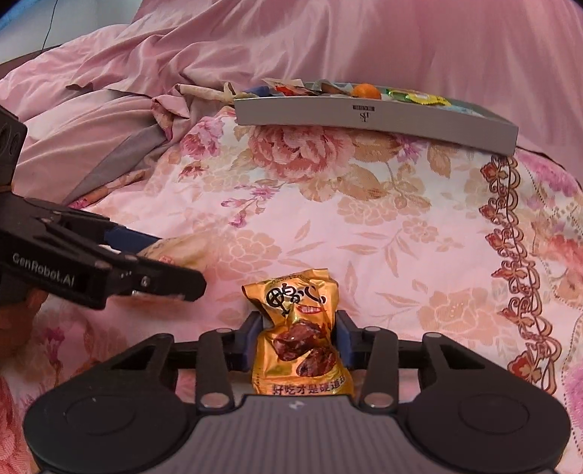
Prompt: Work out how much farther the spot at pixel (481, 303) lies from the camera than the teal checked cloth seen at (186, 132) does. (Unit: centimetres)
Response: No teal checked cloth in view, so I can't say.

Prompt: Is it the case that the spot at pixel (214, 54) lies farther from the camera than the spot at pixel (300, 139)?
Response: yep

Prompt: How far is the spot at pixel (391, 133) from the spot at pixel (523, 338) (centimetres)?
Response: About 24.7cm apart.

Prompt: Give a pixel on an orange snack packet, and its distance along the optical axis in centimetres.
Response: (301, 337), 12.0cm

